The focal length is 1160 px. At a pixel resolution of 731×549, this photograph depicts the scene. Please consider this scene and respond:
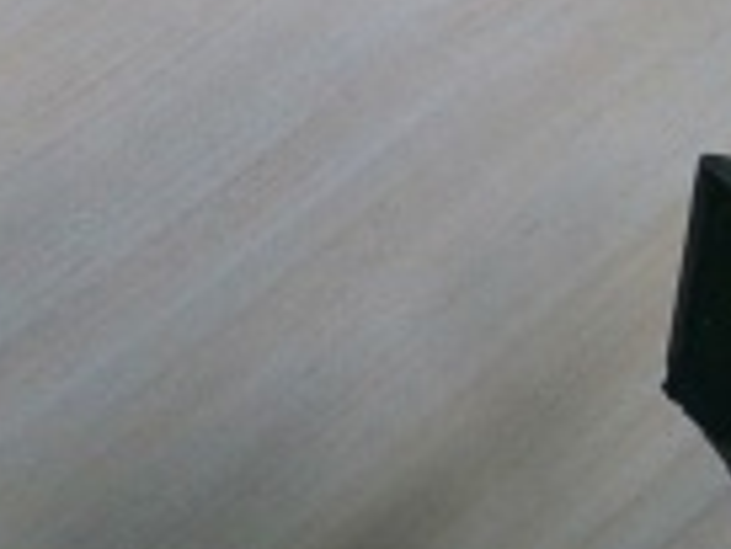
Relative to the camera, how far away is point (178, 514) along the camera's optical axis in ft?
0.435

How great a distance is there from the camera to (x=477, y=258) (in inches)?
5.87

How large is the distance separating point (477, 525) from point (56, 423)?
0.050 metres

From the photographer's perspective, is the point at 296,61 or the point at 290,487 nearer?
the point at 290,487

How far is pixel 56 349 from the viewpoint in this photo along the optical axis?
0.137 meters

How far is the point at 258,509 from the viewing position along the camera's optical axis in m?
0.134

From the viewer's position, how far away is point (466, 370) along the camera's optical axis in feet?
0.472

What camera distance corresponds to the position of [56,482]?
13.2cm

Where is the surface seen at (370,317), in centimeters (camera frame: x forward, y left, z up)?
(14.4, 0.0, -0.5)

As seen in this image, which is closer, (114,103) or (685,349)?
(685,349)

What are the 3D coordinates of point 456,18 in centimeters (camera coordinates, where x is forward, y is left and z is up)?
(16.3, -1.2, 3.6)

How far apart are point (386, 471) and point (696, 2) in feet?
0.269

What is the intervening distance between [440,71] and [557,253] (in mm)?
29

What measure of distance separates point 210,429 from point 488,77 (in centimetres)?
6.1

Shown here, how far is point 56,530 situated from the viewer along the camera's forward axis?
130mm

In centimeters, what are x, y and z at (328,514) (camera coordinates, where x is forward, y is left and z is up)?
(13.5, 0.5, -2.7)

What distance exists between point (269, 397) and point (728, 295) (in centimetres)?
5.8

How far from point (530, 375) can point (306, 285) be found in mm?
29

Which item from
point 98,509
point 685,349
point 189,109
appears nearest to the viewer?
point 685,349

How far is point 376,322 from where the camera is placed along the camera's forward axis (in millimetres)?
144

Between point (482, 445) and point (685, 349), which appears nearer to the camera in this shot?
point (685, 349)

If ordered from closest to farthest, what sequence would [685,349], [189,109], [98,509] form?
1. [685,349]
2. [98,509]
3. [189,109]

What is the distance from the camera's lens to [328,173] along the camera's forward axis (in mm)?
151
